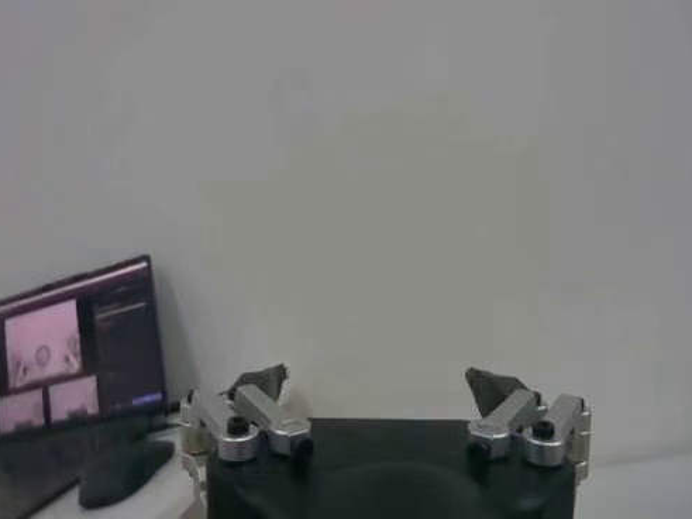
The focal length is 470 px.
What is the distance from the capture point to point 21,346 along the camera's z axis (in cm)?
81.4

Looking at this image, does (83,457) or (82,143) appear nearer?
(83,457)

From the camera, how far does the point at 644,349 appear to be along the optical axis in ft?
1.966

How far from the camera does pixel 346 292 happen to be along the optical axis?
0.698m

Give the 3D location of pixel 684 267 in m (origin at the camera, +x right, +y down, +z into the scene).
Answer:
(0.439, 0.010, 0.584)

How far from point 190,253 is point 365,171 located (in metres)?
0.315

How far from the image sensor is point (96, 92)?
0.791m

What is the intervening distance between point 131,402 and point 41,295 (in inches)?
10.52

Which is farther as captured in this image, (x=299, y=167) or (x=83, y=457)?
(x=299, y=167)

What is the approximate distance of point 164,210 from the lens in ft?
2.523

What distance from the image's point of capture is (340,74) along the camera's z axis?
2.250 feet

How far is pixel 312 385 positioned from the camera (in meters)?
0.718

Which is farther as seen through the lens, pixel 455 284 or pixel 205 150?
pixel 205 150

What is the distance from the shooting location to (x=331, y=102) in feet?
2.266

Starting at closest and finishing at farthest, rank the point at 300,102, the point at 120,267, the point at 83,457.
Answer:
1. the point at 83,457
2. the point at 300,102
3. the point at 120,267

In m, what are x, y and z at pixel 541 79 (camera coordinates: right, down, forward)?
(0.265, -0.243, 0.617)

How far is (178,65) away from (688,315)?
82.9cm

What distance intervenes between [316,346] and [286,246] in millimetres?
160

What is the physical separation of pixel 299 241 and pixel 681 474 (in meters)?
0.585

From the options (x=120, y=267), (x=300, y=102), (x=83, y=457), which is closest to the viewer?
(x=83, y=457)

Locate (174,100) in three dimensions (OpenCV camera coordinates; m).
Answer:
(-0.277, -0.256, 0.755)

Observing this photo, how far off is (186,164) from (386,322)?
407 millimetres

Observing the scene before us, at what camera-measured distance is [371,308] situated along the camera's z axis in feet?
2.262
